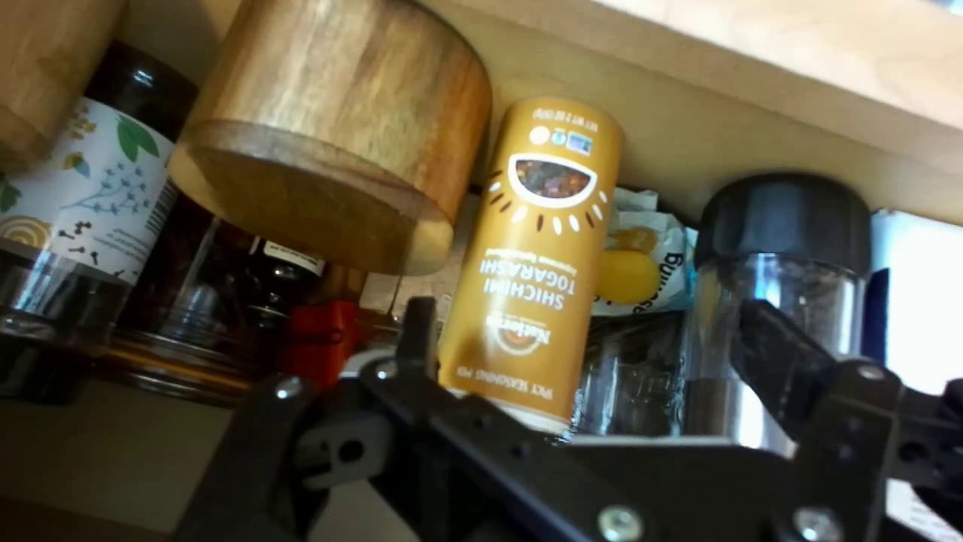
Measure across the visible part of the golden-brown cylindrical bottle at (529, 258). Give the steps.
True size ≈ 4.7 cm
Edges: (469, 245), (600, 274)
Size in the image = √((600 − 469)² + (274 − 245)²) = 134 px
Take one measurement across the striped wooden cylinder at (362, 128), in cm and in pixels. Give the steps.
True size ≈ 8.5 cm
Edges: (211, 75), (473, 167)
Size in the image = √((473 − 211)² + (167 − 75)²) = 278 px
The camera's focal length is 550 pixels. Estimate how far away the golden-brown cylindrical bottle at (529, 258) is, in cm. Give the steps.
Distance from the camera = focal length × true size ÷ size in the image = 550 × 4.7 ÷ 134 = 19.3 cm
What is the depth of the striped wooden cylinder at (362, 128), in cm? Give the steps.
Distance from the camera = focal length × true size ÷ size in the image = 550 × 8.5 ÷ 278 = 16.8 cm
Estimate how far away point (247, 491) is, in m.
0.08
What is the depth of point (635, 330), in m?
0.33
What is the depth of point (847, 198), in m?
0.20
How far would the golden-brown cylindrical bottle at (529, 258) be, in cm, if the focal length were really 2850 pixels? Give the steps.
Distance from the camera = focal length × true size ÷ size in the image = 2850 × 4.7 ÷ 134 = 100.0 cm
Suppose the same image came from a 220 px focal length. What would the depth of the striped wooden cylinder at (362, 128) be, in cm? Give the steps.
Distance from the camera = focal length × true size ÷ size in the image = 220 × 8.5 ÷ 278 = 6.7 cm
